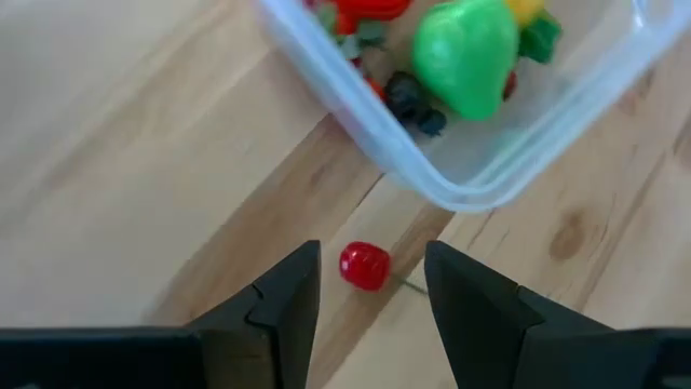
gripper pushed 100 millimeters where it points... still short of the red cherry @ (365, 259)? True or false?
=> false
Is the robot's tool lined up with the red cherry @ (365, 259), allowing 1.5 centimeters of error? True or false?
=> false
